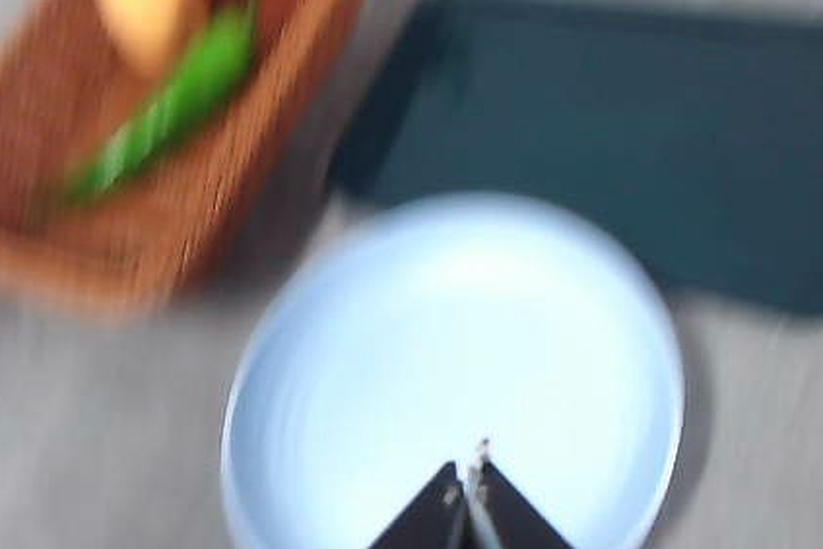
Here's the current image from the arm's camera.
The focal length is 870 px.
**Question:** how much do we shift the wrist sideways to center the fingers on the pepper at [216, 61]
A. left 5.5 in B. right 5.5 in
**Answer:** A

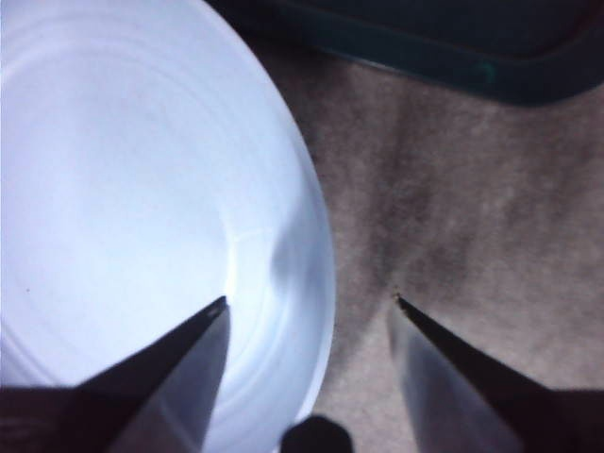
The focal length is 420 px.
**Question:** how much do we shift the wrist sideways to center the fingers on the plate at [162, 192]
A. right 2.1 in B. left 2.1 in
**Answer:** B

